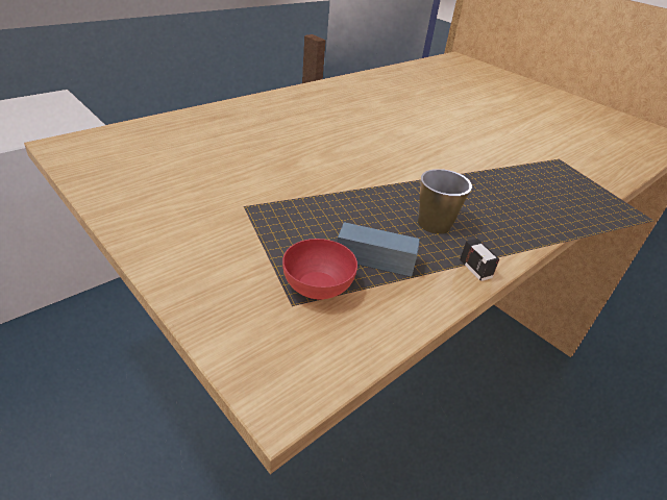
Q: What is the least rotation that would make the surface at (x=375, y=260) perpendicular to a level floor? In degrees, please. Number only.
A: 0
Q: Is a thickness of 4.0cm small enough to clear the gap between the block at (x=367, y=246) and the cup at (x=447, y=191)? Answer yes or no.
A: yes
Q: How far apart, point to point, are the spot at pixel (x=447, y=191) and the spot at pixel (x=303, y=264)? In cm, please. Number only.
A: 28.3
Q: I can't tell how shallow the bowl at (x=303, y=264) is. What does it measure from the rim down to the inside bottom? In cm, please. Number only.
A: 4.1
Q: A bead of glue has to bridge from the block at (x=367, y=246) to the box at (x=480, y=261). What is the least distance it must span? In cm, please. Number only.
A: 7.1
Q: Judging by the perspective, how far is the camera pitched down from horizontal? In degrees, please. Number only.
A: 38
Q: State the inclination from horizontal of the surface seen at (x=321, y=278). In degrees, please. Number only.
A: 1
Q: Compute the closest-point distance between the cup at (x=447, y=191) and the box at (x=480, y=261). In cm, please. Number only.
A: 5.9
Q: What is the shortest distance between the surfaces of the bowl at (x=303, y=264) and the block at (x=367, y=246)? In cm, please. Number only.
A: 1.5
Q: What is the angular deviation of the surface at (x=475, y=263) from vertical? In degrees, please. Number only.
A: 0
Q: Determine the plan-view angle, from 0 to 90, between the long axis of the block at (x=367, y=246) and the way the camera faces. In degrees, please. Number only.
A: 80
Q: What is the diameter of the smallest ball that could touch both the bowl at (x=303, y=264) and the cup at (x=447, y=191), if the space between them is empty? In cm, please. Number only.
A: 16.9
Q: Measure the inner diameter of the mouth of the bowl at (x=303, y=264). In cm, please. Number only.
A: 9.4
